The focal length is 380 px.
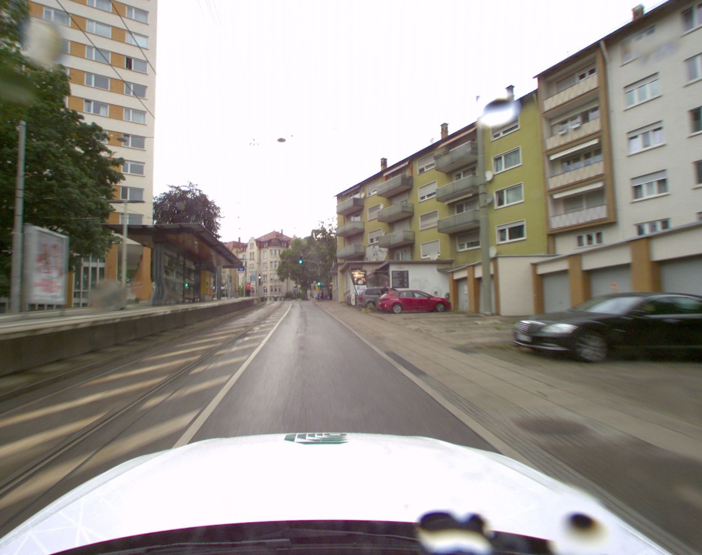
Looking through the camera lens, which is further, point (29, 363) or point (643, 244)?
point (643, 244)

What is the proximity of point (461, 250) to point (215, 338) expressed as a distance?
26573mm

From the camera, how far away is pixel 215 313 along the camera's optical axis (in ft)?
69.7

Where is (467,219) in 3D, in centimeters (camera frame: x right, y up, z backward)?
(913, 451, -3188)

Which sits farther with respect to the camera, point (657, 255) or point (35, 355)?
point (657, 255)

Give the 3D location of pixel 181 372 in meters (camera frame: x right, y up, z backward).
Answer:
(-3.15, -1.72, -6.68)

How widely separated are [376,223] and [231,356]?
36610 mm

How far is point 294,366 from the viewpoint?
23.9 ft

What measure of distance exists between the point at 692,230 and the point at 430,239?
24016mm

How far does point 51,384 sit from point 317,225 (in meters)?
58.4

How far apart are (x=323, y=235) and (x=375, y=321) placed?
42.2m

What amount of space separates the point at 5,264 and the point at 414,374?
2404 cm

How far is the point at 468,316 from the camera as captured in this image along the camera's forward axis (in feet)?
65.5

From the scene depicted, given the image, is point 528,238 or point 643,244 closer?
point 643,244

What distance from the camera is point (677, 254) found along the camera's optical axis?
44.7 ft

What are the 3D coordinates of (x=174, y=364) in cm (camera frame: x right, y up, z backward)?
(-360, -175, -730)

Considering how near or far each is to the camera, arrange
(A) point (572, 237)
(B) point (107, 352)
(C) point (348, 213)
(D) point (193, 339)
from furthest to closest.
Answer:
(C) point (348, 213)
(A) point (572, 237)
(D) point (193, 339)
(B) point (107, 352)

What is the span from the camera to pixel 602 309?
8.87 m

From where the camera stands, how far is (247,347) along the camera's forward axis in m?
9.62

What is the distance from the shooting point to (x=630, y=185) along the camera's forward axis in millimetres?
24378

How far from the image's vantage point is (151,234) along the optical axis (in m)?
16.6

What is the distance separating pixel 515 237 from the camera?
30126 millimetres

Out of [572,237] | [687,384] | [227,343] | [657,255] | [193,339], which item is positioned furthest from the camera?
[572,237]
